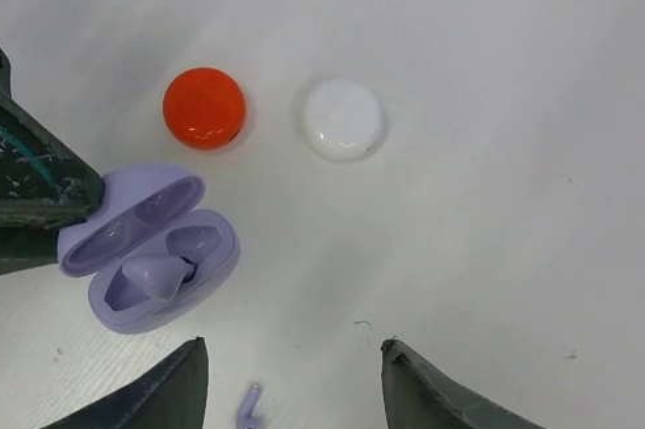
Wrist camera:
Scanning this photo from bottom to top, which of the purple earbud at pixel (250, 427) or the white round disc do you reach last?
the white round disc
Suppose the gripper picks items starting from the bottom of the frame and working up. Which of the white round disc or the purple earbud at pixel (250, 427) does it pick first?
the purple earbud
